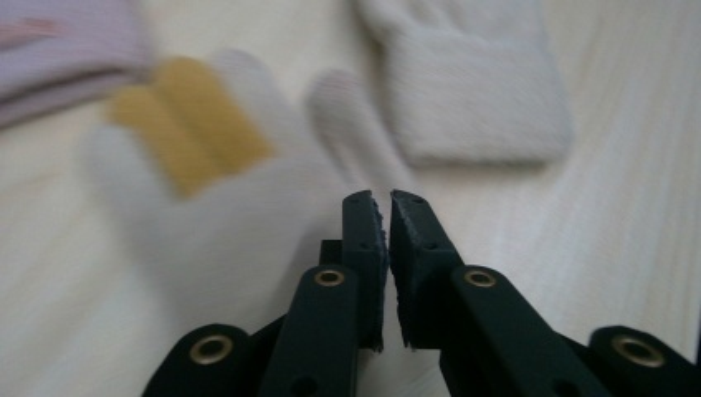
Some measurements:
Query: Find the depth of the spot at x=662, y=164.
Result: Roughly 15.7 centimetres from the viewpoint.
Query: What's the distance to the spot at x=362, y=45 from the camera position?
Result: About 16.9 centimetres.
Query: How far away from the viewer does the spot at x=103, y=288 sit?
Result: Around 12.2 centimetres.
Query: Determine whether the spot at x=541, y=374 or the spot at x=609, y=88 is closer to the camera.
Result: Going with the spot at x=541, y=374.
Query: Which is farther away in this picture, the spot at x=276, y=295 or the spot at x=584, y=28?
Result: Farther: the spot at x=584, y=28
Query: How far apart, point to point, are the spot at x=362, y=45 and the spot at x=662, y=164?
Result: About 14.4 centimetres apart.
